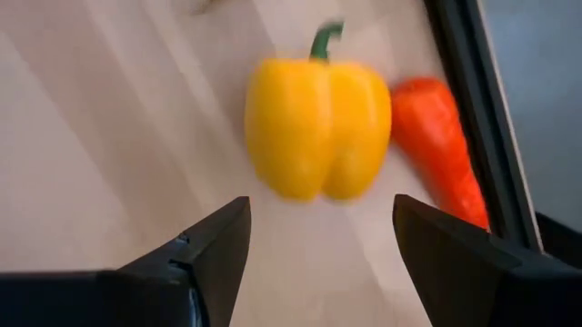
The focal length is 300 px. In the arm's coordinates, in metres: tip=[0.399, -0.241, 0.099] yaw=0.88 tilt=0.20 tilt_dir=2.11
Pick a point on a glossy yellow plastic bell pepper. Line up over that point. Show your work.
Glossy yellow plastic bell pepper: at (316, 127)
Spot straight below the gripper: (308, 194)
Offset right in the picture: about 0.003 m
Offset up in the picture: about 0.031 m
Picture right, in the arm's axes = (cos(yaw), sin(yaw)) = (cos(0.88), sin(0.88)) = (0.637, 0.771)
Picture up, in the arm's axes = (-sin(yaw), cos(yaw)) = (-0.771, 0.637)
Move = offset right * picture right + offset up * picture up = 0.003 * (0.637, 0.771) + 0.031 * (-0.771, 0.637) = (-0.022, 0.022) m
New position = tip + move = (0.399, -0.241) + (-0.022, 0.022) = (0.377, -0.219) m
Distance to move = sqrt((-0.022)^2 + 0.022^2) = 0.031 m
Lined up before moving (within 0.02 m)? 0.031 >= 0.02, so no
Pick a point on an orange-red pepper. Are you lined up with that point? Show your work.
Orange-red pepper: at (438, 144)
Spot straight below the gripper: (308, 194)
Offset right in the picture: about 0.080 m
Offset up in the picture: about 0.019 m
Picture right, in the arm's axes = (cos(yaw), sin(yaw)) = (cos(0.88), sin(0.88)) = (0.637, 0.771)
Picture up, in the arm's axes = (-sin(yaw), cos(yaw)) = (-0.771, 0.637)
Move = offset right * picture right + offset up * picture up = 0.080 * (0.637, 0.771) + 0.019 * (-0.771, 0.637) = (0.036, 0.074) m
New position = tip + move = (0.399, -0.241) + (0.036, 0.074) = (0.435, -0.167) m
Distance to move = sqrt(0.036^2 + 0.074^2) = 0.082 m
Lined up (within 0.02 m)? 0.082 >= 0.02, so no
